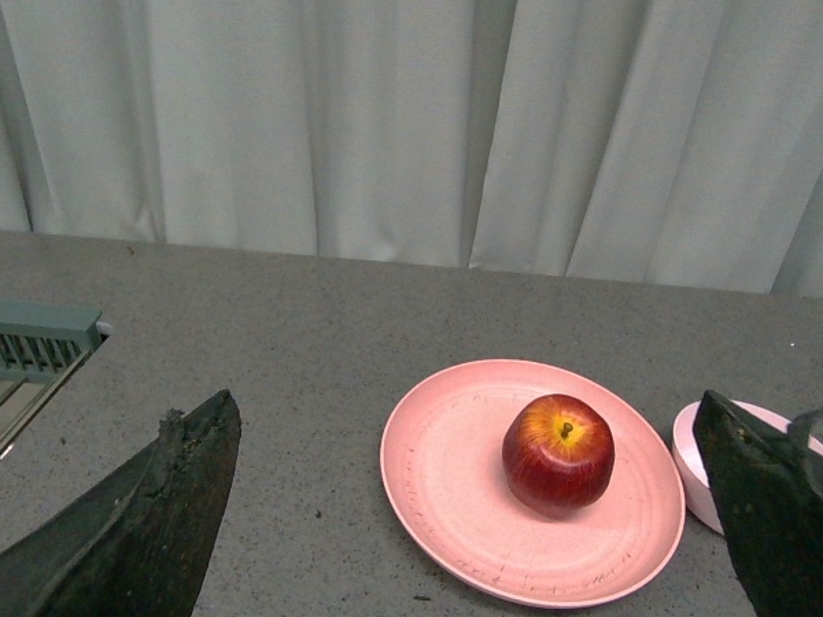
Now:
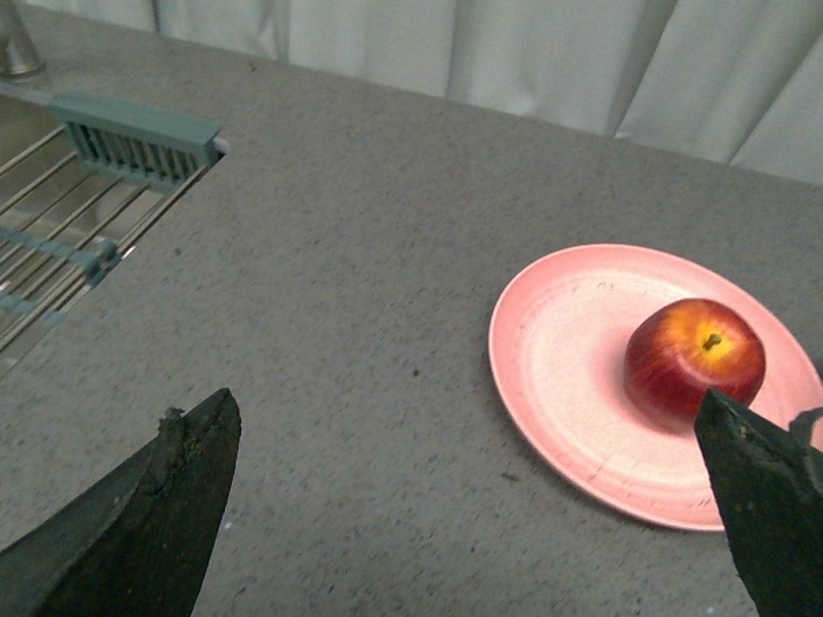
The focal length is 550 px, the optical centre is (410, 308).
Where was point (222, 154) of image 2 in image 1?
[106, 336]
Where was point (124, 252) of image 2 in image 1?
[1, 452]
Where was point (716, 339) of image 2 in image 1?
[569, 427]
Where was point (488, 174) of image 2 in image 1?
[364, 317]
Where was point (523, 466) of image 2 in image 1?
[432, 585]
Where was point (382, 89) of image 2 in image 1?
[257, 255]
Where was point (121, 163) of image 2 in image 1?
out of view
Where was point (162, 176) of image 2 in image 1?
[42, 366]
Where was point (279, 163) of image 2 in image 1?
[164, 337]
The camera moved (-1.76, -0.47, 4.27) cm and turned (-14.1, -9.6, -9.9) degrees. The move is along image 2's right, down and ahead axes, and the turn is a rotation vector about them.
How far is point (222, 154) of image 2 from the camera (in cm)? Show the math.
Match in image 1: (106, 336)
Lens distortion: small
With the camera's turn undone = (106, 336) rotated by (14.1, 9.6, 9.9) degrees = (222, 159)
Shift in y = 159 - 154 = 5 px, too small to triangulate
Depth ≈ 59.5 cm
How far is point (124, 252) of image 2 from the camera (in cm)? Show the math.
Match in image 1: (1, 452)
Lens distortion: small
With the camera's turn undone = (1, 452) rotated by (14.1, 9.6, 9.9) degrees = (130, 251)
Shift in x = 130 - 124 = 6 px, too small to triangulate
Depth ≈ 49.5 cm
